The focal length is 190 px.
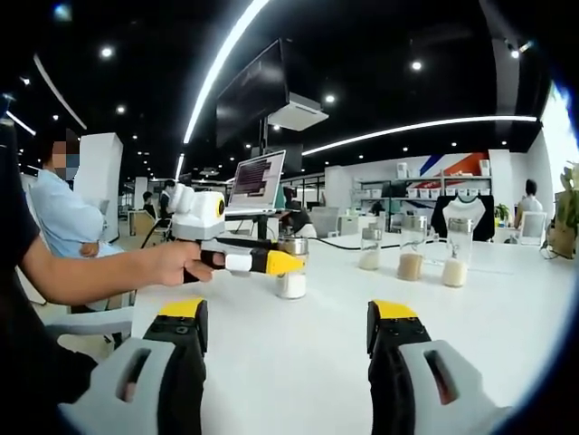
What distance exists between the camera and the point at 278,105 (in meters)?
0.59

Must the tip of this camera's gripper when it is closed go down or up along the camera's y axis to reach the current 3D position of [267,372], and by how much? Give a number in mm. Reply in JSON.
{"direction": "down", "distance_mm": 67}

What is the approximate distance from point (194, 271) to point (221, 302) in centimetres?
5.6

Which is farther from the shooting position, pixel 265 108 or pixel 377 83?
pixel 377 83

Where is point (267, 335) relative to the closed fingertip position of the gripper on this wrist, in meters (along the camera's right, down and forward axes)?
(-0.031, 0.065, 0.038)

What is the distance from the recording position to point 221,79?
2.38 m

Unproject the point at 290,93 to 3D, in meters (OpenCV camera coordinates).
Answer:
(0.058, -1.954, 2.584)

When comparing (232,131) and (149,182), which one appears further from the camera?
(149,182)

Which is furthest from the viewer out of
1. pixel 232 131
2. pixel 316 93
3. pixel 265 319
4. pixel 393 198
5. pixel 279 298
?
pixel 393 198

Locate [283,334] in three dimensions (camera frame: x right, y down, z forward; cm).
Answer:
(-0.4, 12.1, 16.9)

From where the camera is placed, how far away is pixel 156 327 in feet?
0.22

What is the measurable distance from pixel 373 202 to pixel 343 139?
2133mm

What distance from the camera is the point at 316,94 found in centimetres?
290.5

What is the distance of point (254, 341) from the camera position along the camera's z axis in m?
0.15

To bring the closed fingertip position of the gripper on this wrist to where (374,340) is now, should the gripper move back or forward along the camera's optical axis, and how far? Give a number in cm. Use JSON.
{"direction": "back", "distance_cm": 5.4}

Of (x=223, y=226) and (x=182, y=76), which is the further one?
(x=182, y=76)

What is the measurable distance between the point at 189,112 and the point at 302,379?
442.4cm

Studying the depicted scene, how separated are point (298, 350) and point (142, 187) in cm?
740.8

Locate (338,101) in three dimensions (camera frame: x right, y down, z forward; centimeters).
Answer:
(97.2, -218.4, 303.3)

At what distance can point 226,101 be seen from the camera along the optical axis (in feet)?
2.86

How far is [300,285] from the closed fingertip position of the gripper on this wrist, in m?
0.14

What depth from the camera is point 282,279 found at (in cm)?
25.1

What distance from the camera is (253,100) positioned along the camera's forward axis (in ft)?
2.28

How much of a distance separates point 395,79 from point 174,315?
3.46 metres

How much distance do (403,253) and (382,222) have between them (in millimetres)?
4058

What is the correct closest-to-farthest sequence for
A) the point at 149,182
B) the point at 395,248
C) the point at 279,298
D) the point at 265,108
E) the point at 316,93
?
the point at 279,298 < the point at 395,248 < the point at 265,108 < the point at 316,93 < the point at 149,182

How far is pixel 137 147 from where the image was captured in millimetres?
4277
